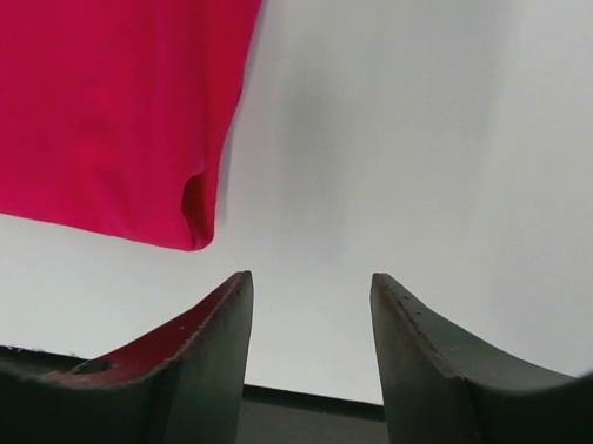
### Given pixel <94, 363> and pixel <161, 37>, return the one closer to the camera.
pixel <94, 363>

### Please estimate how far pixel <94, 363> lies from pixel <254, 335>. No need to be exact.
roughly 19 cm

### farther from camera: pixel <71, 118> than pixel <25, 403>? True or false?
true

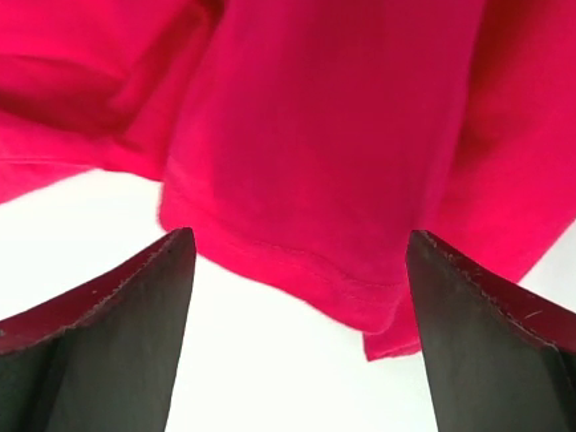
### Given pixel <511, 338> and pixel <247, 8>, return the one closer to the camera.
pixel <511, 338>

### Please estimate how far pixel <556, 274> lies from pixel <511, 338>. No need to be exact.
roughly 18 cm

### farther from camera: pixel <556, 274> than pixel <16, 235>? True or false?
false

